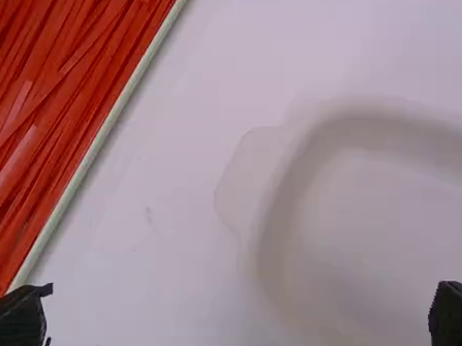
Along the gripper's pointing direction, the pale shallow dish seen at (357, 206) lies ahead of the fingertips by 13.9 centimeters.
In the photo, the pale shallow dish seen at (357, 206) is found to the right of the gripper.
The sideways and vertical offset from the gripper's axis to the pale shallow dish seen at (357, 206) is 7.1 centimeters right and 6.1 centimeters down.
